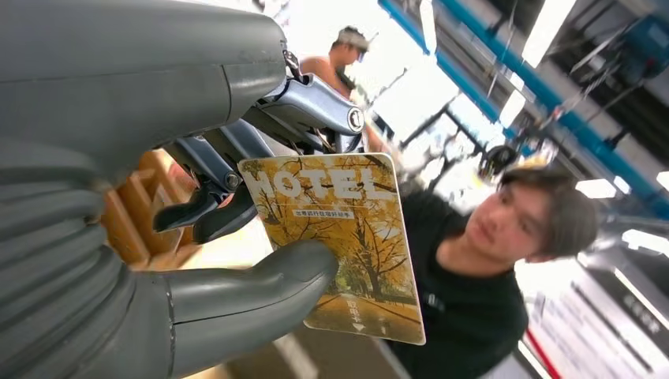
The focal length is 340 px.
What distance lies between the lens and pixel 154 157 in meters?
0.367

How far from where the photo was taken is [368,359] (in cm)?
27.7

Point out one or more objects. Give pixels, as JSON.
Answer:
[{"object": "key card", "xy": [341, 241]}]
